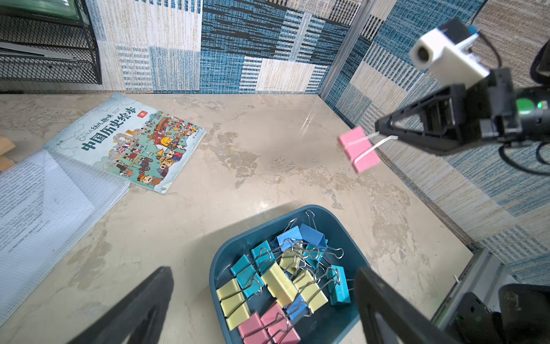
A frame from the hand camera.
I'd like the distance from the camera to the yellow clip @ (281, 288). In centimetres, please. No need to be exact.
28
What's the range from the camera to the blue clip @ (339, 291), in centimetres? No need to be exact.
32
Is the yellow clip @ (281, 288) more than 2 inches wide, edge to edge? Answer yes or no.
No
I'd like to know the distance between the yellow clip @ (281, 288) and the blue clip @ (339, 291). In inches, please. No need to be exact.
4
